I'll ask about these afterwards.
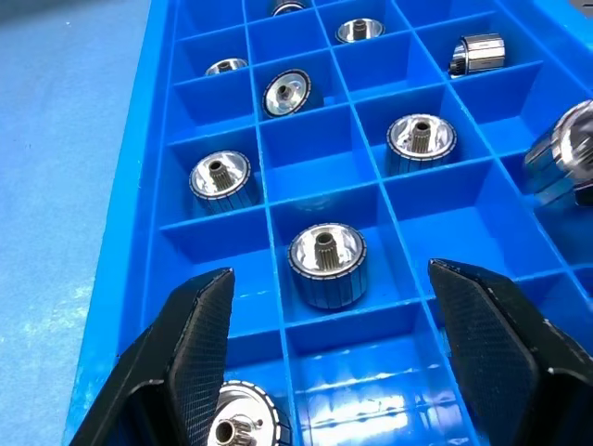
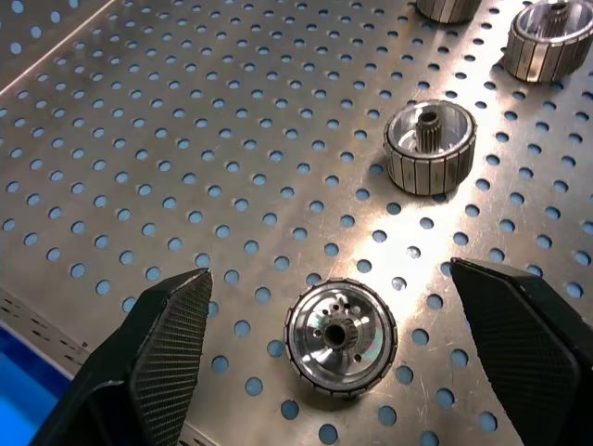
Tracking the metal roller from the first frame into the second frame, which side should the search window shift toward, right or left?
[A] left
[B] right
B
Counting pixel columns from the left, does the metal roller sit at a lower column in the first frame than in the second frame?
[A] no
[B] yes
B
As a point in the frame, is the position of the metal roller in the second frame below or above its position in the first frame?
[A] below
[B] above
B
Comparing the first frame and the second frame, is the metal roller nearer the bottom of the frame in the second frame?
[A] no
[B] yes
A
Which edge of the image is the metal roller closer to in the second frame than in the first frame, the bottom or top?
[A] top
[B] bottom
A
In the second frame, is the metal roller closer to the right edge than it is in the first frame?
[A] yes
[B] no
A
